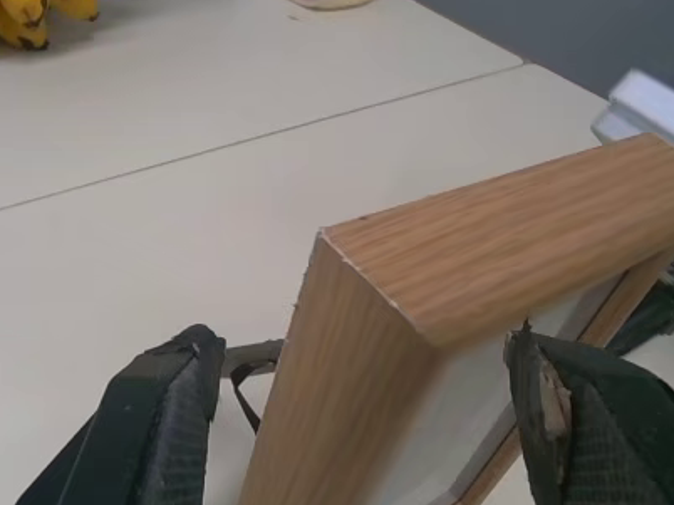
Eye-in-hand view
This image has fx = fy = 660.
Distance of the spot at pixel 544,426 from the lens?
0.09 metres

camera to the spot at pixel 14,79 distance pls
0.41 metres

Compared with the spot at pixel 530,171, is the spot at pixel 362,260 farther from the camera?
no

